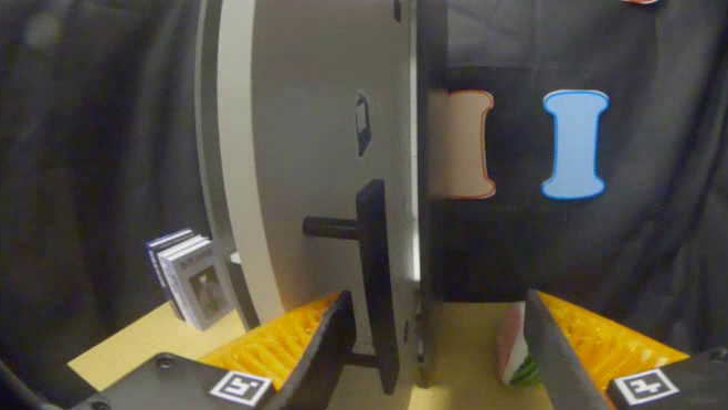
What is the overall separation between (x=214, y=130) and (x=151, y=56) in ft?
2.37

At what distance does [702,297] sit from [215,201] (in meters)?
1.25

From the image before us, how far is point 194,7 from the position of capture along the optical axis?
41.45 inches

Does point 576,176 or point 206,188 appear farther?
point 576,176

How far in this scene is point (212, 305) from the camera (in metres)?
0.93

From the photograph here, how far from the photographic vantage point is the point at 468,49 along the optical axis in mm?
795

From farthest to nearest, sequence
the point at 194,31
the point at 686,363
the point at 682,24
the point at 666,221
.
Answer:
1. the point at 194,31
2. the point at 666,221
3. the point at 682,24
4. the point at 686,363

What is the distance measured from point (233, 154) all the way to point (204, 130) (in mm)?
514

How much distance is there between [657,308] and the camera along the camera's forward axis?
0.84 meters

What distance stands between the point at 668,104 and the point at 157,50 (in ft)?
5.03

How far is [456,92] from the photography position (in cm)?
85.1

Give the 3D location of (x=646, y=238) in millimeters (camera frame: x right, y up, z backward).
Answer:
(743, -135, -759)

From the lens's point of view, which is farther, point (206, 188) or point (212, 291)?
point (212, 291)

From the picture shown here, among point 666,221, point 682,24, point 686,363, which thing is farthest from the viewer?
point 666,221

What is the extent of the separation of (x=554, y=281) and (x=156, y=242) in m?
1.11

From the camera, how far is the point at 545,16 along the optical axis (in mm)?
675

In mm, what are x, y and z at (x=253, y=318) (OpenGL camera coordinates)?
(-249, -283, -730)

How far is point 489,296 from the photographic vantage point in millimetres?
1043

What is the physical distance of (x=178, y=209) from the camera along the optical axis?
1188 millimetres

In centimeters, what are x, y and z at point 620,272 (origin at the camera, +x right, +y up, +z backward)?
(70.6, -25.3, -83.3)

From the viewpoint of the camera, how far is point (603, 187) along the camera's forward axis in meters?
0.77

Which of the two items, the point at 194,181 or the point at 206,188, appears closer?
the point at 206,188

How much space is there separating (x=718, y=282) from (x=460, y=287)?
78.4cm
